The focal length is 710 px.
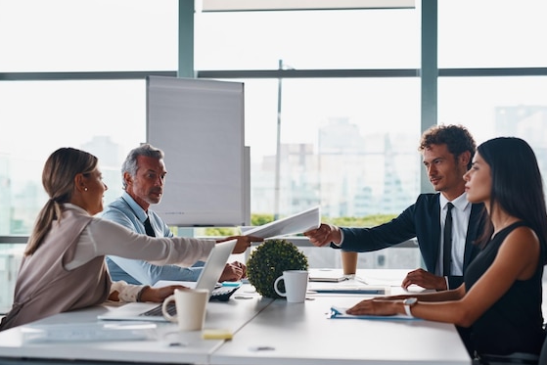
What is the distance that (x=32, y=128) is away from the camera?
648cm

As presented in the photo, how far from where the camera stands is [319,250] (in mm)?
6030

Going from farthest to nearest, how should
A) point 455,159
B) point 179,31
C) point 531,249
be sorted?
point 179,31 → point 455,159 → point 531,249

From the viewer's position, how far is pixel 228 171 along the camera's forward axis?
5373 mm

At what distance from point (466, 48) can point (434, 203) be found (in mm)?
2736

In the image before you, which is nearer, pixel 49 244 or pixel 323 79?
pixel 49 244

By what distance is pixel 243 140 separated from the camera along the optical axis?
212 inches

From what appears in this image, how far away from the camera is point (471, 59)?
5.89 meters

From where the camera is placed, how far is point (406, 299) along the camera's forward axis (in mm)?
2261

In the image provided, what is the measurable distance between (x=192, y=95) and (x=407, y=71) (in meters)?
1.83

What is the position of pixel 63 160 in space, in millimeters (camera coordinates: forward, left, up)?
(2570, 760, 78)

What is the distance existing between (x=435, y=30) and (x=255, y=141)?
1.77 metres

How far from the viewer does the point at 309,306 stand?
256 centimetres

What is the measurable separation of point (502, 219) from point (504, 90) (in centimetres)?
378

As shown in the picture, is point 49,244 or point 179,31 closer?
point 49,244

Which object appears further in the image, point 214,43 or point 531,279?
point 214,43

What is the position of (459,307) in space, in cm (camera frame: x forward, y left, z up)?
(216, -57, -38)

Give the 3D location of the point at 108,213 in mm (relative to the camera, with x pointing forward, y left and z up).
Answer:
(3372, 784, -149)

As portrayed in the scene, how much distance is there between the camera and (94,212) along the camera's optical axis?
2.62 m

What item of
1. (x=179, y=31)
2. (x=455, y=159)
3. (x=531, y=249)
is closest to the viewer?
(x=531, y=249)

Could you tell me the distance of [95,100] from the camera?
6.34 m

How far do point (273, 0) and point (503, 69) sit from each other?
2.02 metres

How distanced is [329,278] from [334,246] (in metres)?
0.49
